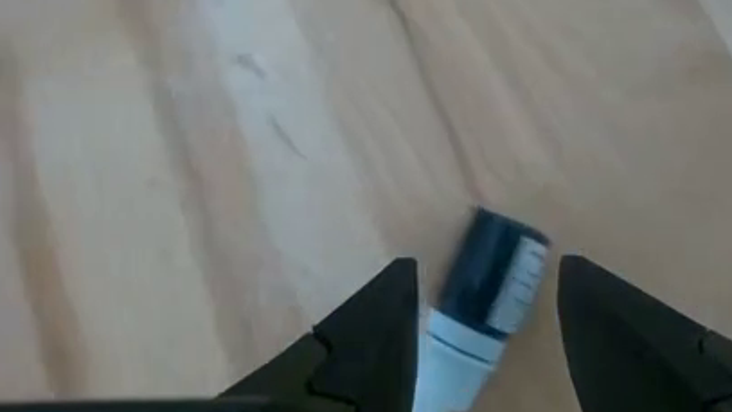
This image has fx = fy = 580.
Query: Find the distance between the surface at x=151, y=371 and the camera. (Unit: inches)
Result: ~6.0 inches
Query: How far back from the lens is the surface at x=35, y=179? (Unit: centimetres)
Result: ~17.1 centimetres
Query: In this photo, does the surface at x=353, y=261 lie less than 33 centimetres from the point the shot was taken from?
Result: yes
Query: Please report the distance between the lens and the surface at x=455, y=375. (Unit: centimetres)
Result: ~11.9 centimetres
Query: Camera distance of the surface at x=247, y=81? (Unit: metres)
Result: ~0.158 metres
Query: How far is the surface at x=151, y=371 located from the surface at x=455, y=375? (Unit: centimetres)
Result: ~7.9 centimetres
